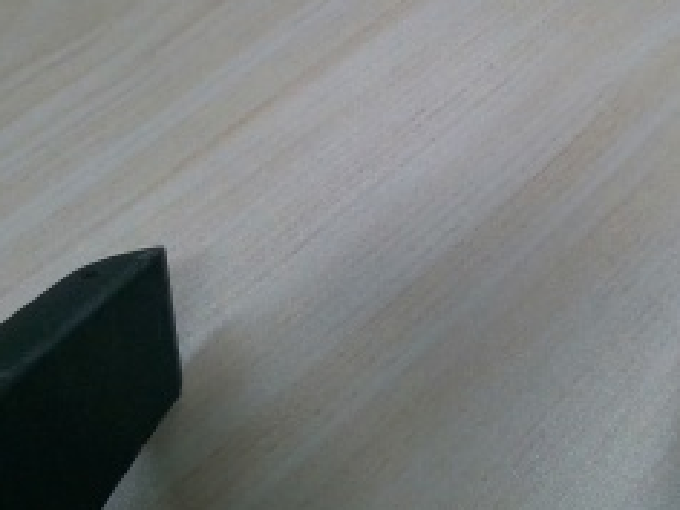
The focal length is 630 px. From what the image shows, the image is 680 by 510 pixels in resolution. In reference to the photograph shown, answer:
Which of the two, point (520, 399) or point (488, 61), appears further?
point (488, 61)

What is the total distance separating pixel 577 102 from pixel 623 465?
0.067 metres

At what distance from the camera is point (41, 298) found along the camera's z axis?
0.247 feet

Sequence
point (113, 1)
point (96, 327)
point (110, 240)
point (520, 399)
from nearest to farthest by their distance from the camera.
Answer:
point (96, 327) → point (520, 399) → point (110, 240) → point (113, 1)

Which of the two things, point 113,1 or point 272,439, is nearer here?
point 272,439

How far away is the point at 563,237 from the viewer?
10.5 cm

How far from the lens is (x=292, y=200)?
0.115m

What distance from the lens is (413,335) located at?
0.102 m

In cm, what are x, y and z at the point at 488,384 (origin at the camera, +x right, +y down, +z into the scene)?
(2.4, 2.0, 9.7)

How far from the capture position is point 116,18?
0.139 m

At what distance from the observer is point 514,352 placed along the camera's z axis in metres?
0.099

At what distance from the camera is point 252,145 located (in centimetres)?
12.1

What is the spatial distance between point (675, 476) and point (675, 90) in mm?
73

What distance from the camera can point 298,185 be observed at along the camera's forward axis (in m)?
0.117

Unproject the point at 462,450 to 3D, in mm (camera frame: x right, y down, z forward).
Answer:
(19, 30, 94)

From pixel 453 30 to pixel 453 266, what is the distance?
5.4 cm

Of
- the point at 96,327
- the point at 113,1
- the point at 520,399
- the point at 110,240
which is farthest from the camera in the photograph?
the point at 113,1

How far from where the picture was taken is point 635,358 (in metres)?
0.096

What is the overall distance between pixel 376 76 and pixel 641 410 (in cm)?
7.9

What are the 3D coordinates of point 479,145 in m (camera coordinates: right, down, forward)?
(0.027, -0.021, 0.115)

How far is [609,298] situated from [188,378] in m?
0.070

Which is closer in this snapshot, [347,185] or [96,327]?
[96,327]

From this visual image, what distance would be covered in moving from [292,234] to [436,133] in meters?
0.033
